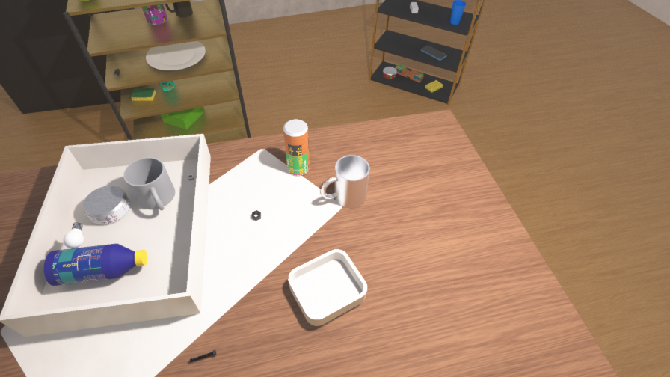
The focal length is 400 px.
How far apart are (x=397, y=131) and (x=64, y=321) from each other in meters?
0.82

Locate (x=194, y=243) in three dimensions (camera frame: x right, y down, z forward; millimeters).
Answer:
(-260, 101, 744)

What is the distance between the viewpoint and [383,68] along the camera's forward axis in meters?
2.54

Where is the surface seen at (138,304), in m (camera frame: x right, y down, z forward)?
(-0.329, 0.195, 0.677)

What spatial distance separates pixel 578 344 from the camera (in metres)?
0.71

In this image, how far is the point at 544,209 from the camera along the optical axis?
6.151 feet

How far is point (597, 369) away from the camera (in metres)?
0.69

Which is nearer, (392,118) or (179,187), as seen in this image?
(179,187)

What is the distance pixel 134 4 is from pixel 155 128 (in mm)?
645

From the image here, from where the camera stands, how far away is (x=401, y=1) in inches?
86.94

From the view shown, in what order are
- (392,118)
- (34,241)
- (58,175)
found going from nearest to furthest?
(34,241)
(58,175)
(392,118)

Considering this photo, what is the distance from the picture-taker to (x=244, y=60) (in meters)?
2.60

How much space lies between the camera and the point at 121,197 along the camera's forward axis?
0.86 meters

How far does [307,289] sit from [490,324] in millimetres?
342

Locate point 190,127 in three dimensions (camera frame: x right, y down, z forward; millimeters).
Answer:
(-696, -293, 1941)

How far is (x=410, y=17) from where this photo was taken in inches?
82.53

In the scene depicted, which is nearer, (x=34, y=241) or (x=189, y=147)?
(x=34, y=241)

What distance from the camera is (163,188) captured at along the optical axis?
856 millimetres

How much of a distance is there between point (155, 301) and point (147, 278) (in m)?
0.12

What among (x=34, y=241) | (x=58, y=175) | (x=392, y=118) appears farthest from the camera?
(x=392, y=118)

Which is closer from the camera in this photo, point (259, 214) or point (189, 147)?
point (259, 214)

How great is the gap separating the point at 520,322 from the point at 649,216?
5.196 ft

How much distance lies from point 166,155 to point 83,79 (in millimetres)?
1613
